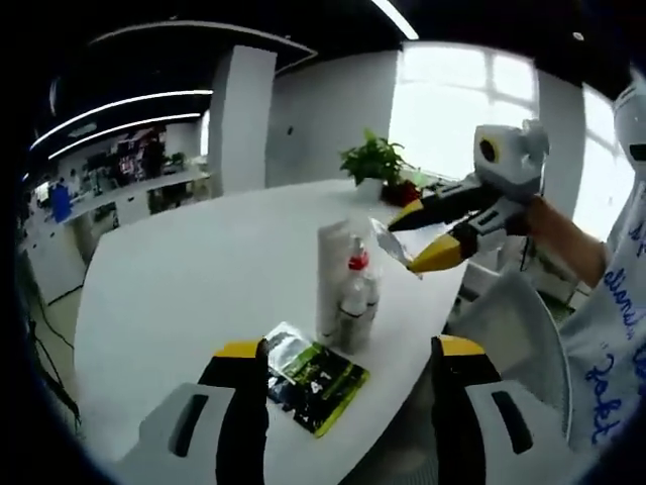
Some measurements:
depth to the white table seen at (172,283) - 36 centimetres.
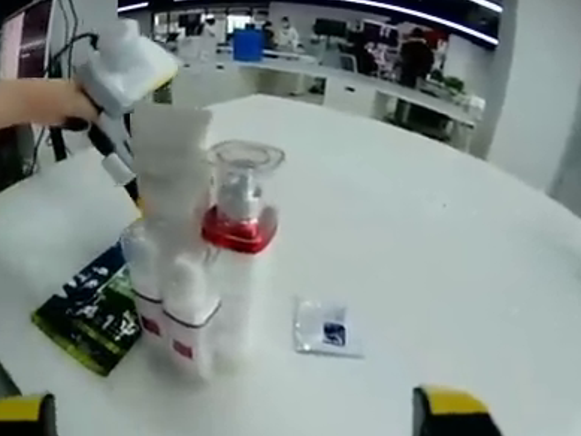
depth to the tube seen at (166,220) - 17 centimetres.
